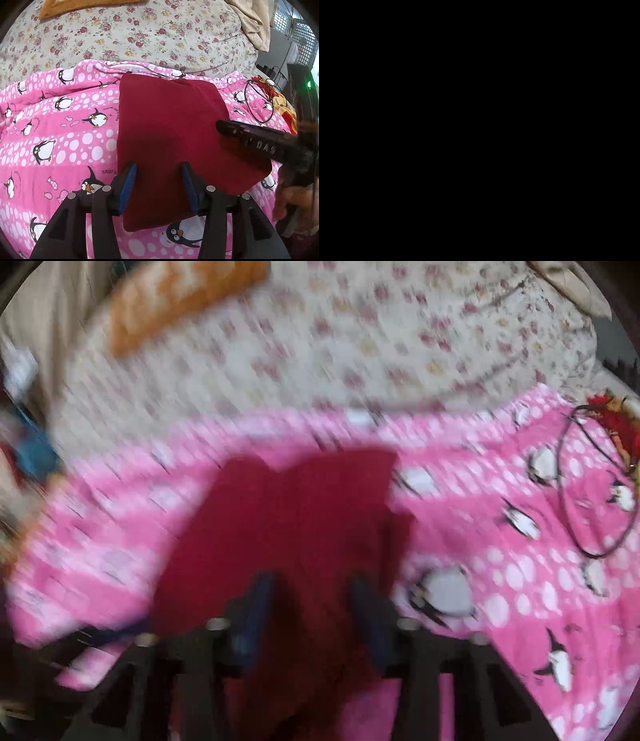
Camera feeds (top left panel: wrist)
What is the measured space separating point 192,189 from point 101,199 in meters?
0.063

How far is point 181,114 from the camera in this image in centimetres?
16.7

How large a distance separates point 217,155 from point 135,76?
0.694ft

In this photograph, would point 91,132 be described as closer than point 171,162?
No

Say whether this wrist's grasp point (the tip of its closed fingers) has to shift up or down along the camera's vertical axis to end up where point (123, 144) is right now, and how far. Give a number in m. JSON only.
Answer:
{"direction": "up", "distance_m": 0.022}

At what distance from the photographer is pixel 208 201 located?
0.218ft

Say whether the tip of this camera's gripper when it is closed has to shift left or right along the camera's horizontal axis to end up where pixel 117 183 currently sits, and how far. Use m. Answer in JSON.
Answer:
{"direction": "left", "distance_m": 0.031}

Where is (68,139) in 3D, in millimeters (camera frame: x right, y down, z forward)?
(-151, 10, 162)

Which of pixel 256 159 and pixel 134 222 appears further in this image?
pixel 256 159

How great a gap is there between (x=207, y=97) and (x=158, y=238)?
22.0 cm

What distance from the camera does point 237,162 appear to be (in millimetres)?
136

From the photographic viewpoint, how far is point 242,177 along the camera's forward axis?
12.7 cm

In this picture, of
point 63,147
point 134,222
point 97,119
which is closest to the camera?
point 134,222

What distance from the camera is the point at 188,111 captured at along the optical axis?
0.567 feet

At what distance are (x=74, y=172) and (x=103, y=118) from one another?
115 mm

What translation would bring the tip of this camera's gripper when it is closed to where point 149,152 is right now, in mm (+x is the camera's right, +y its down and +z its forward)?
(-11, -14, 1)

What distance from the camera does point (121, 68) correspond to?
0.887ft

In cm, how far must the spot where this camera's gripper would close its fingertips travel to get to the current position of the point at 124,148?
4.4

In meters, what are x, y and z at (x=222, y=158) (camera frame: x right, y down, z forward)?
(0.080, 0.031, 0.140)

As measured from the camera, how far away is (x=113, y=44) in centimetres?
26.6

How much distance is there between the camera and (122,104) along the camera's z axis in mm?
173

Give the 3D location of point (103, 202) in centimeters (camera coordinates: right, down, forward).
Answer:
(-3.4, 4.1, 6.0)

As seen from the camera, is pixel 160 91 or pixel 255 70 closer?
pixel 160 91

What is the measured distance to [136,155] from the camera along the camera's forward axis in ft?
0.426

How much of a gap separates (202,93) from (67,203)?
23.4 centimetres

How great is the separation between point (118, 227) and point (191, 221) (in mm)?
81

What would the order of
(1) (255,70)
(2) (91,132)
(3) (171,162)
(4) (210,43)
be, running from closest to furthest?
1. (3) (171,162)
2. (2) (91,132)
3. (4) (210,43)
4. (1) (255,70)
